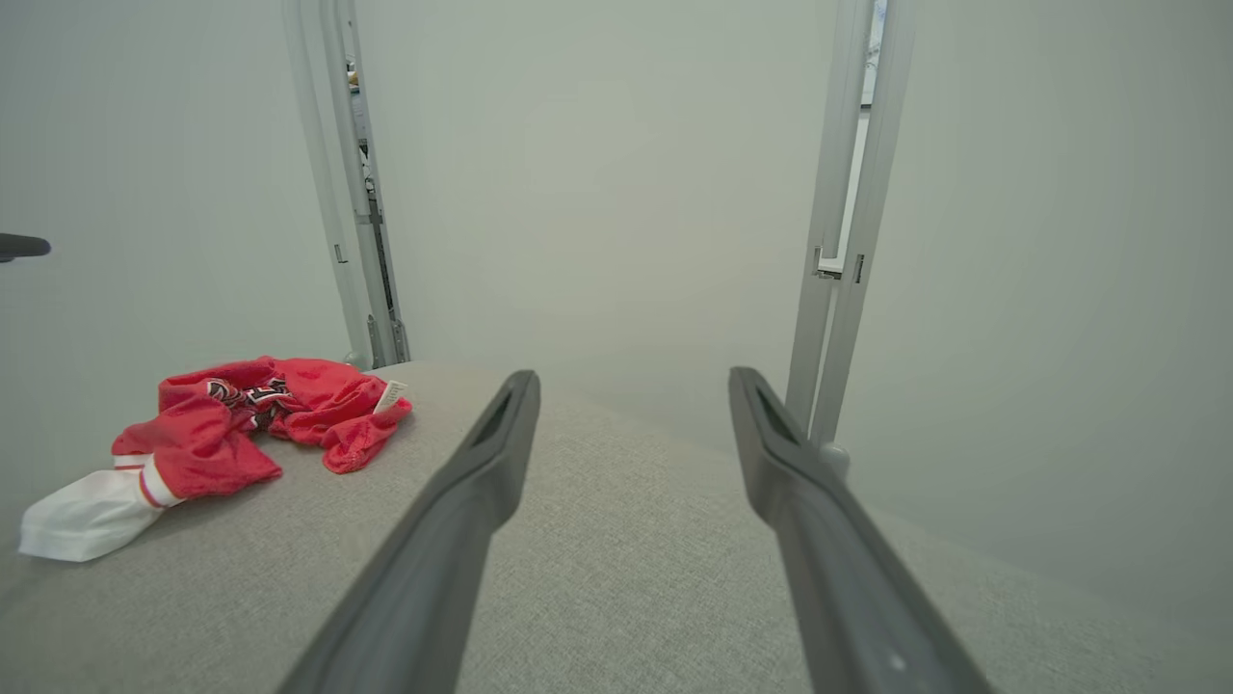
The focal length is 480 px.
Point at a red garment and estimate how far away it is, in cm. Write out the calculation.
Location: (297, 398)
Endpoints: (111, 450), (377, 401)
Size in pixels = √((377 - 111)² + (450 - 401)²) = 270 px
True size ≈ 22.6 cm
Depth = focal length · true size / size in pixels = 480 · 22.6 / 270 = 40.2 cm
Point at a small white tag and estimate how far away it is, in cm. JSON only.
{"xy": [396, 387], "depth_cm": 43.9}
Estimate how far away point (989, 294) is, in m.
0.506
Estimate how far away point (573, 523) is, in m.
0.322
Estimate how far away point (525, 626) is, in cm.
25.0
